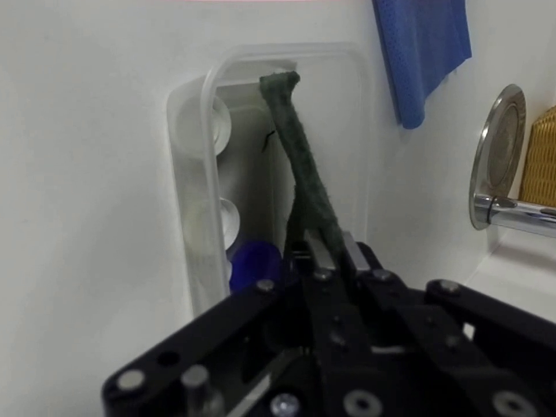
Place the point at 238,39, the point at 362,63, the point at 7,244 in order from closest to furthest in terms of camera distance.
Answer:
the point at 7,244 → the point at 238,39 → the point at 362,63

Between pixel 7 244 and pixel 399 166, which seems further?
pixel 399 166

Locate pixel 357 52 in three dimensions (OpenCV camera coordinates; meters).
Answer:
(0.055, -0.109, 0.300)

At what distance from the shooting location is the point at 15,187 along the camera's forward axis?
162 mm

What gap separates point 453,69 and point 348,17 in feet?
0.613

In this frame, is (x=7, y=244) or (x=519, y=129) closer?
(x=7, y=244)

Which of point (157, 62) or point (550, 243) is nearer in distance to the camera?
point (157, 62)

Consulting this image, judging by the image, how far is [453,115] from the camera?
44.4 cm

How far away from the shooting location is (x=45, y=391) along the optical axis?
188 millimetres

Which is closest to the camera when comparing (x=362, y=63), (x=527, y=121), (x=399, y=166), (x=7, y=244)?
(x=7, y=244)

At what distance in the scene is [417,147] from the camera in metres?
0.400

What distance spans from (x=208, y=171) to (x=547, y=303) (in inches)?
20.84

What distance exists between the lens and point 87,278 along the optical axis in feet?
0.628

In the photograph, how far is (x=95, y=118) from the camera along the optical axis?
0.587 feet

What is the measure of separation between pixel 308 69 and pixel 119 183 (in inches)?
5.57

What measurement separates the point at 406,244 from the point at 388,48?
19.4cm

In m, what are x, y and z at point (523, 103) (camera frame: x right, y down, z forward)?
(0.340, -0.146, 0.607)

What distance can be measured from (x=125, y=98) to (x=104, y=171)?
34mm

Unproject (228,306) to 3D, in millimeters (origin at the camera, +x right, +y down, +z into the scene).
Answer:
(-13, 25, 110)

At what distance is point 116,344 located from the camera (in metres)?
0.209

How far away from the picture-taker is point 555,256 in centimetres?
63.4

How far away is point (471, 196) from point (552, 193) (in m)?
0.258

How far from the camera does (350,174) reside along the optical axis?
1.073ft
